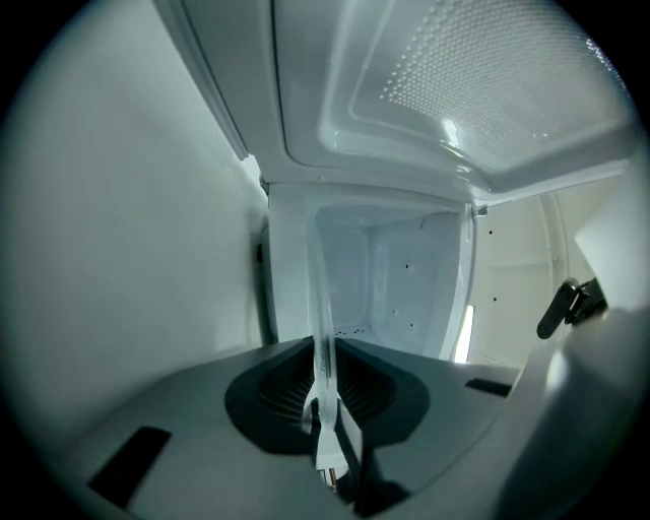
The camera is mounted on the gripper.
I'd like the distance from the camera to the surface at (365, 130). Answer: About 0.059 m from the camera.
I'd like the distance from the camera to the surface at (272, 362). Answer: About 0.067 m from the camera.
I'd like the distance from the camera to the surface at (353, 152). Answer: About 0.069 m from the camera.
